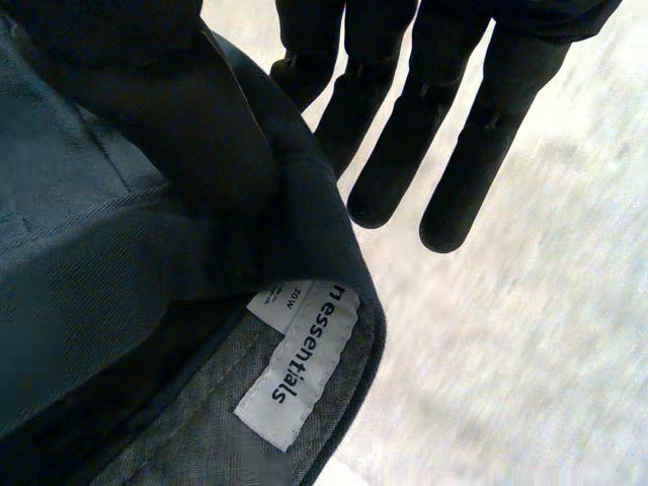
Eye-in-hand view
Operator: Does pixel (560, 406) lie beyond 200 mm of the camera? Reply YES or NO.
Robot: YES.
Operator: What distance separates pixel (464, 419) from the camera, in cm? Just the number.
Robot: 56.6
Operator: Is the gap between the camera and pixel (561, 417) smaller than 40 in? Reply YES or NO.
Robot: YES.
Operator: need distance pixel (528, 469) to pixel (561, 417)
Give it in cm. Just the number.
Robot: 8.6
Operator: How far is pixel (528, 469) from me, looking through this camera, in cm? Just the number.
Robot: 54.3
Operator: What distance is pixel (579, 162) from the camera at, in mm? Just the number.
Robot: 540
